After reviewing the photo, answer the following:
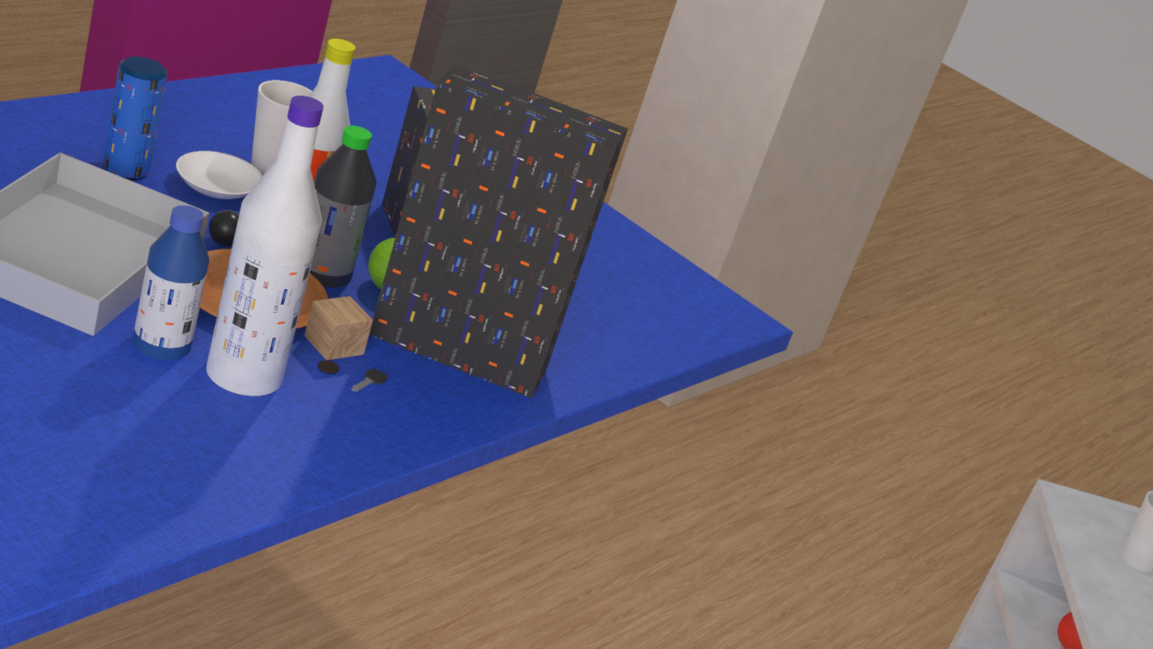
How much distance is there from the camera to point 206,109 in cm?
215.0

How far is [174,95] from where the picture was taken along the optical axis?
2.157 metres

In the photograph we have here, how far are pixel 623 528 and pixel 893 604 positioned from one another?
546 mm

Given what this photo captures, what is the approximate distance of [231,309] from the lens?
1616mm

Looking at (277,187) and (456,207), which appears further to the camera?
(456,207)

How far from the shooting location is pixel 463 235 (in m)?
1.732

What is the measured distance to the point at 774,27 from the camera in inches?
128.63

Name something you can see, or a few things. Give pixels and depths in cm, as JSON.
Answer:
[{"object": "bottle", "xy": [172, 288], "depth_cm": 162.3}, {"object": "cube", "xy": [338, 328], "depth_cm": 172.9}]

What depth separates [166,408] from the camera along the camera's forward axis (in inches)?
62.97

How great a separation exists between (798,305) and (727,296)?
5.725 ft

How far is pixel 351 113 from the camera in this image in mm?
2266

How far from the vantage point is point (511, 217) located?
1.710m

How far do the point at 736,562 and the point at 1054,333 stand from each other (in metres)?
1.681

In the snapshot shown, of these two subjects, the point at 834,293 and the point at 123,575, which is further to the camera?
the point at 834,293

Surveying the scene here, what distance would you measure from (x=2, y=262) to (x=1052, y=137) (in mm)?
4844

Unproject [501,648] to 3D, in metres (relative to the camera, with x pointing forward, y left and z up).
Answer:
(2.840, 0.125, -0.542)

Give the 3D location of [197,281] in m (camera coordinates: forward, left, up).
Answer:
(1.632, 0.365, 0.042)

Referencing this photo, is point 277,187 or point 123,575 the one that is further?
point 277,187
